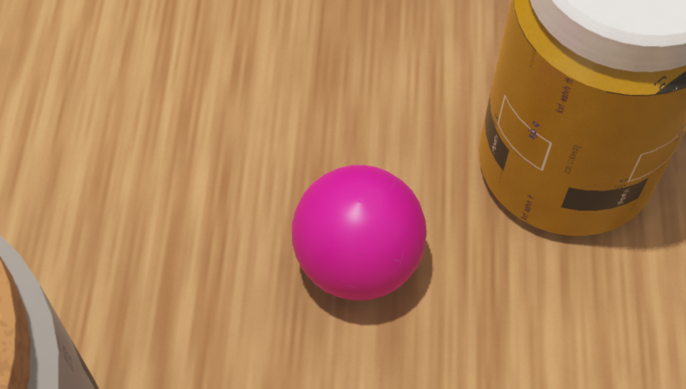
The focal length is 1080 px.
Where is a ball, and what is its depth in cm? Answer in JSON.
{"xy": [358, 232], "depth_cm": 32.0}
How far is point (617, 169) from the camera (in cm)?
32.1
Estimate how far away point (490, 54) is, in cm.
40.2
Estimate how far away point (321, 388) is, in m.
0.339
